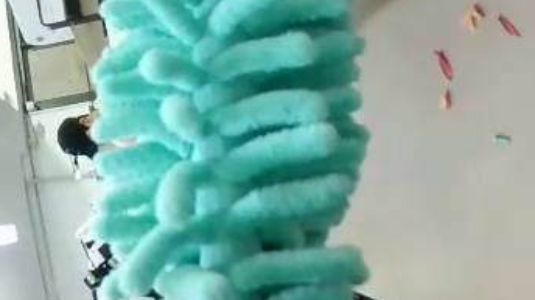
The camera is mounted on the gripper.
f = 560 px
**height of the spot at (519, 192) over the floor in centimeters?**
0.0 centimeters

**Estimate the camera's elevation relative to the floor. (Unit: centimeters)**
30.0 centimeters

